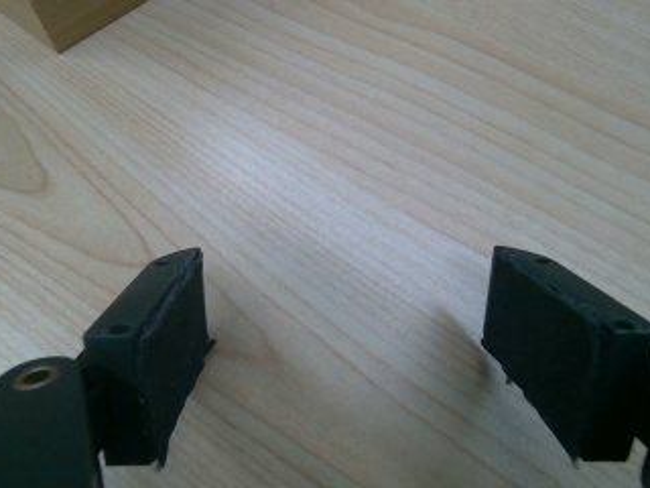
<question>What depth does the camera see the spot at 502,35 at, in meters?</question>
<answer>0.166</answer>
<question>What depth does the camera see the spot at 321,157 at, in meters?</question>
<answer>0.133</answer>
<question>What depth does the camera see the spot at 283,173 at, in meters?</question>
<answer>0.129</answer>
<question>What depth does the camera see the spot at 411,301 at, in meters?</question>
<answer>0.115</answer>
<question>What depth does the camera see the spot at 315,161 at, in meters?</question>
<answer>0.132</answer>
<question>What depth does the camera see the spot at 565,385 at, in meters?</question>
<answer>0.071</answer>
